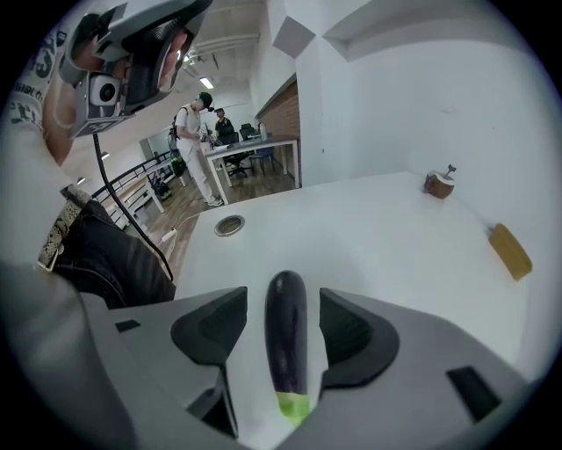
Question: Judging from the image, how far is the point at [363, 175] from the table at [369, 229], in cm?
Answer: Looks like 72.4 cm.

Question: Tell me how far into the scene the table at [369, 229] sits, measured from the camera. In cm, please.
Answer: Looks like 22.8 cm.

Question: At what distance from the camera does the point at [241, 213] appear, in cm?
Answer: The camera is 31.2 cm from the point at [241, 213].

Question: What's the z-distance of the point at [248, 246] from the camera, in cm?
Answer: It's about 23.0 cm away.

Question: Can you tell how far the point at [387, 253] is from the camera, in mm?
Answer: I'd estimate 184 mm.

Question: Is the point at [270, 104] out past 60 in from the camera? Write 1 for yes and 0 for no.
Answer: 1

